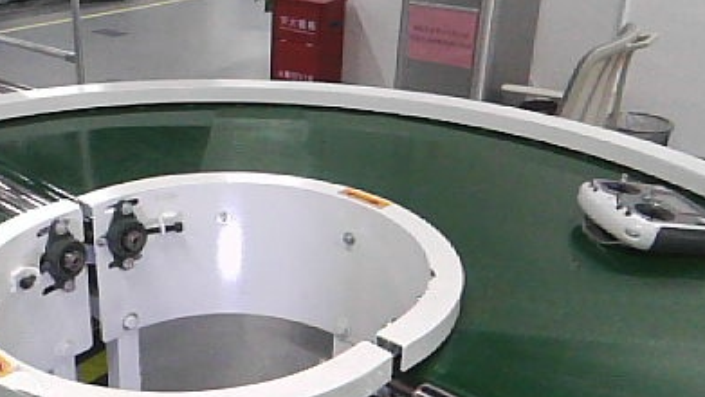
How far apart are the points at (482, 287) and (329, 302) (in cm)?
28.9
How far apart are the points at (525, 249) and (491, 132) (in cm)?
50.0
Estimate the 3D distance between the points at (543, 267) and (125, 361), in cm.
64.3
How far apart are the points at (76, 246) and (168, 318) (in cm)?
23.5
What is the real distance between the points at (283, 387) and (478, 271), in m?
0.431
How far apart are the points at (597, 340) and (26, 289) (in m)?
0.716
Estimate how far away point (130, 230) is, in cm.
128.8
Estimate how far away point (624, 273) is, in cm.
116.8
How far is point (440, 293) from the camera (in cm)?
101.3
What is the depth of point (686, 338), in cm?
101.7
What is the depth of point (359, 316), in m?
1.316
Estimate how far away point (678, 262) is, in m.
1.194
